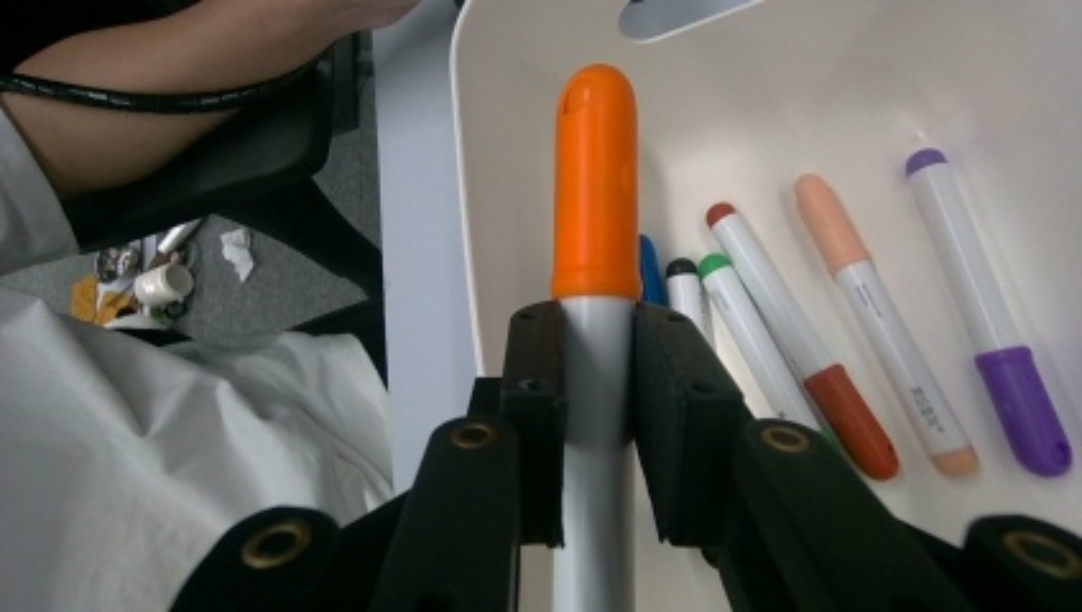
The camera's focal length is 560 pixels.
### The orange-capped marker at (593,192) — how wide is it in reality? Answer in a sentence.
Side to side, the width of the orange-capped marker at (593,192) is about 1.6 cm.

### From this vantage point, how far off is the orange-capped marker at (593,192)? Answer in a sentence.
The distance from the camera to the orange-capped marker at (593,192) is 10.5 cm.

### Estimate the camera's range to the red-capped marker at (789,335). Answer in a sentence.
Relative to the camera, the red-capped marker at (789,335) sits at a depth of 23.5 cm.

